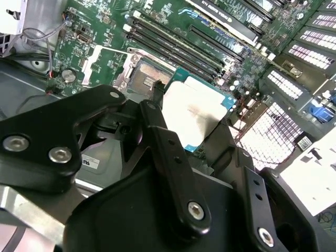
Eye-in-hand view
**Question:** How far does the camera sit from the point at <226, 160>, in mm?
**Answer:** 123 mm.

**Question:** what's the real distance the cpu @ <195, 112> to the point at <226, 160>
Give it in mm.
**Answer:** 40 mm.

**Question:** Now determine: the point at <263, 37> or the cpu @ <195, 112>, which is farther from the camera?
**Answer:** The point at <263, 37>.

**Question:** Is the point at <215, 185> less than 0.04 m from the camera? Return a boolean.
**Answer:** False

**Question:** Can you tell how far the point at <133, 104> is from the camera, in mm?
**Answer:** 118 mm.

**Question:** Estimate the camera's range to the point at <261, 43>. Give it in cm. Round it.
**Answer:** 29 cm.

